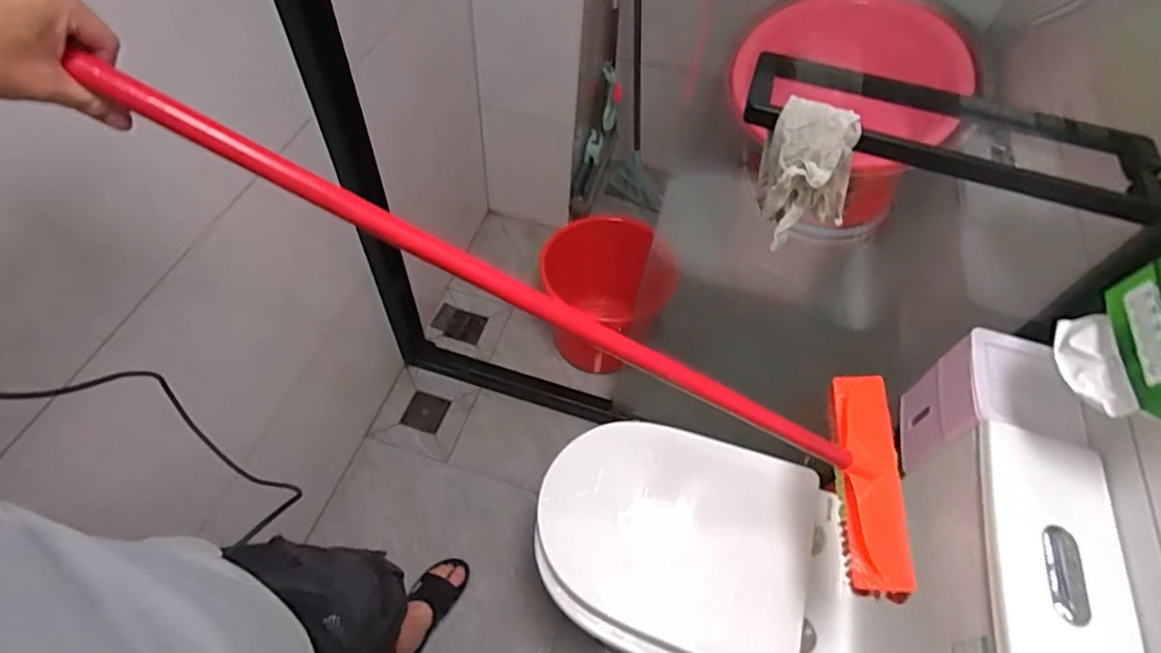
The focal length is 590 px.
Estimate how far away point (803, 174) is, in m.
0.65
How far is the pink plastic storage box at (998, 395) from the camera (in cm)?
90.8
